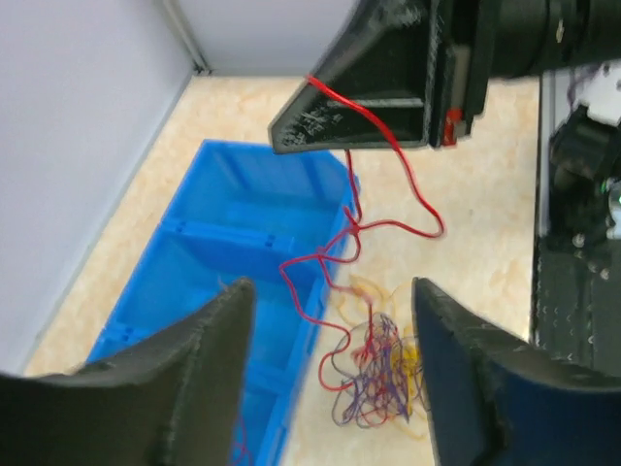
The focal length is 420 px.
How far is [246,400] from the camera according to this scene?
1.777 feet

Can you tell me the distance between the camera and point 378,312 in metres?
0.560

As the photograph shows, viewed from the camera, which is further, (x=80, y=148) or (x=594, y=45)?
(x=80, y=148)

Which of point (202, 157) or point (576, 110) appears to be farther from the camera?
point (202, 157)

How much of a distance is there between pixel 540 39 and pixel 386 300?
414mm

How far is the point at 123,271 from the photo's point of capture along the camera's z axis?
27.97 inches

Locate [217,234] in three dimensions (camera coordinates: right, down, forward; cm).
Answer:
(-12.0, 0.2, 55.3)

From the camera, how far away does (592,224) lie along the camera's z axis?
52.6cm

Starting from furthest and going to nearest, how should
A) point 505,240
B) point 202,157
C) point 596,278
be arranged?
point 202,157 > point 505,240 > point 596,278

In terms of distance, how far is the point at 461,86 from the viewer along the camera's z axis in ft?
0.636

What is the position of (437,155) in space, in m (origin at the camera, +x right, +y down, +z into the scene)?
(0.204, -0.124, 0.665)

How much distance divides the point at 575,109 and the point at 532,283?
0.218m

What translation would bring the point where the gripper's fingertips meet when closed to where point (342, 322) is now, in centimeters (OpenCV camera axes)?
(3.5, 10.2, 41.7)

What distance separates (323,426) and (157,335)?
467mm

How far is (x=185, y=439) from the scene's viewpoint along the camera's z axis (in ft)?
0.260

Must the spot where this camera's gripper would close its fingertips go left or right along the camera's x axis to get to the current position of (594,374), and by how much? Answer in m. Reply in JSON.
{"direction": "right", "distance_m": 0.042}

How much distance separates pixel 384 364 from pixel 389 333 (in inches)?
1.59

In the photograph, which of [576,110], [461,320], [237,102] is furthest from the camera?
[237,102]

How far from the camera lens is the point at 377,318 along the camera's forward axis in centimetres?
55.6

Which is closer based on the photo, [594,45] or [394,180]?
[594,45]

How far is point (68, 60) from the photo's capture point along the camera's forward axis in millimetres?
701

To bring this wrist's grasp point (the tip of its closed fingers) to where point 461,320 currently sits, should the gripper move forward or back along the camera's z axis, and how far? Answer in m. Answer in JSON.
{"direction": "back", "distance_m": 0.051}

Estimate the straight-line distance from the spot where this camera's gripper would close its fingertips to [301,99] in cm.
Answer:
10.5

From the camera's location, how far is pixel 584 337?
47.5 centimetres

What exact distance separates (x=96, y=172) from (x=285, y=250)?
0.465 metres

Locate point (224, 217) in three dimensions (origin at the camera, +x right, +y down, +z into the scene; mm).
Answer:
(-141, -25, 704)

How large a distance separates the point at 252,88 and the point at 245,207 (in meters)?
0.299
